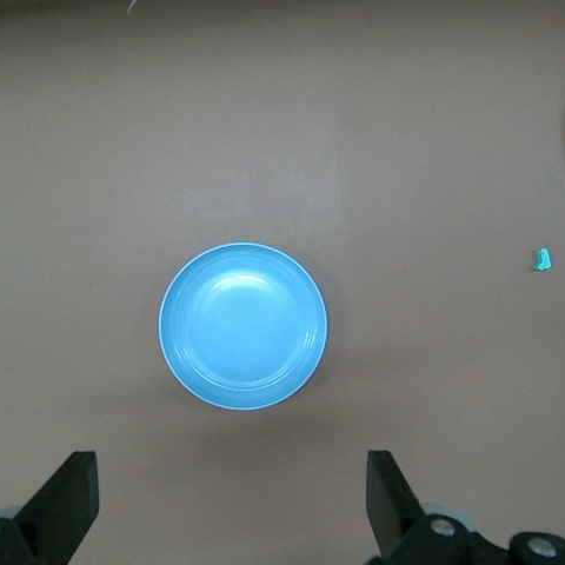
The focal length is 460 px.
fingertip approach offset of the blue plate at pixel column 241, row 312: 39 centimeters
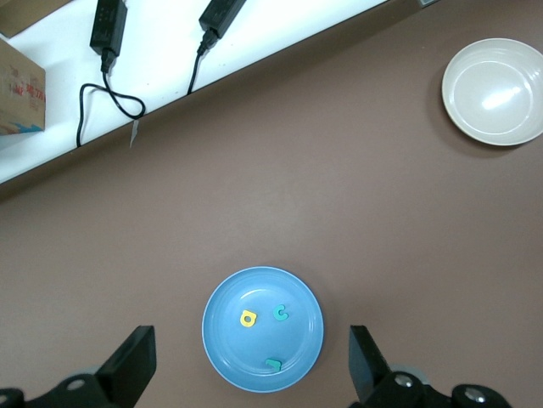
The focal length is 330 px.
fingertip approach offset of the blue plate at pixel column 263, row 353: 36 centimeters
